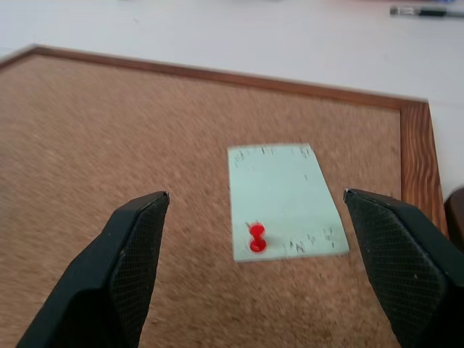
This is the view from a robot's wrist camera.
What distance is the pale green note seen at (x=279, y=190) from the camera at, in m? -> 0.149 meters
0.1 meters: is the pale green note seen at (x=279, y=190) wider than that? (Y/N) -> N
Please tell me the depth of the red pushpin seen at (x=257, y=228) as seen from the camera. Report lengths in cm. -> 12.1 centimeters
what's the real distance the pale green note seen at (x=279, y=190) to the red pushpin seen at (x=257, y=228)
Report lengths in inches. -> 1.4 inches
